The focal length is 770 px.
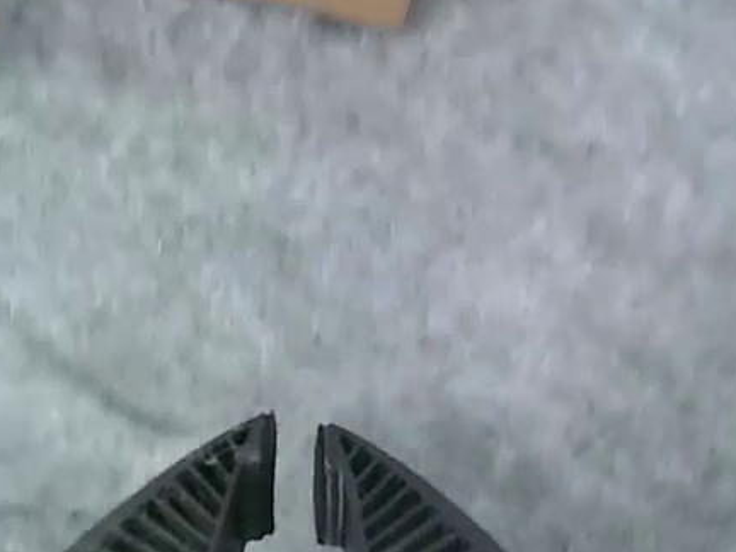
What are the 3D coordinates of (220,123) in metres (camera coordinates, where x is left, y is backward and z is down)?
(0.040, -0.208, -0.041)

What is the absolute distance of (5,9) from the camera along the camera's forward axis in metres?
0.213

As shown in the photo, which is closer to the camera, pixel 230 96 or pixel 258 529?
pixel 258 529

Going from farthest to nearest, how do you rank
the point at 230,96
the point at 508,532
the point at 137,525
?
the point at 230,96
the point at 508,532
the point at 137,525

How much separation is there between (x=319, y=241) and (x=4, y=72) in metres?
0.096

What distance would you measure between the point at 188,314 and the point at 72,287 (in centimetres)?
2.8

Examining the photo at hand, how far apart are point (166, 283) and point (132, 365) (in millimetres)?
22

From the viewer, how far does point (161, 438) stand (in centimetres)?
17.1

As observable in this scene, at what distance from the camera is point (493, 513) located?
16.8 cm

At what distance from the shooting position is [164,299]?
0.613 ft

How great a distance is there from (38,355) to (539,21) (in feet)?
0.556

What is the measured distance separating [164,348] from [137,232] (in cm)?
3.1

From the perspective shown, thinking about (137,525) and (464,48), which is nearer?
(137,525)

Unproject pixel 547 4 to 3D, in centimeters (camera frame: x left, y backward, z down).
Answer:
(-5.4, -23.9, -8.2)

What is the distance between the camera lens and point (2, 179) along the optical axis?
19.3cm

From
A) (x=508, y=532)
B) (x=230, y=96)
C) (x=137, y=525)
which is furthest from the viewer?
(x=230, y=96)

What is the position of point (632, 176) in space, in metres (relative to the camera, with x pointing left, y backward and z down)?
(-0.073, -0.215, -0.027)

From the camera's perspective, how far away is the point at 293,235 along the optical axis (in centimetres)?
19.7

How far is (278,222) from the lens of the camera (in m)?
0.198

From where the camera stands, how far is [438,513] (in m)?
0.104

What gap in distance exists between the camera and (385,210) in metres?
0.202

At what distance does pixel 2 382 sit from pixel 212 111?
88mm
